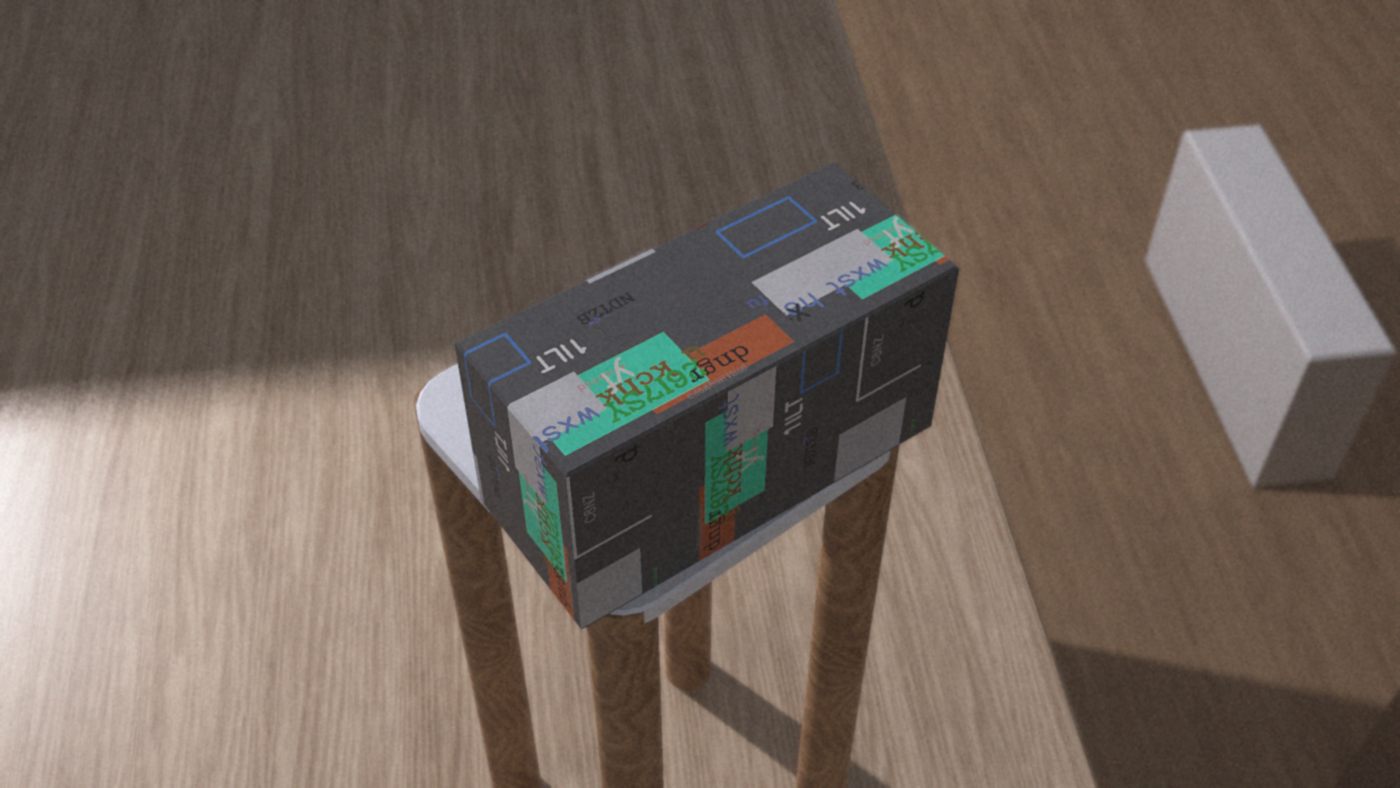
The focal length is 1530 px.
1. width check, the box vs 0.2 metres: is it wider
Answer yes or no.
no
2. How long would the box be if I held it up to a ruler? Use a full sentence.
From one end to the other, the box is roughly 0.145 metres.
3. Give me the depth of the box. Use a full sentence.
Measured from the camera, the box is 0.386 metres away.
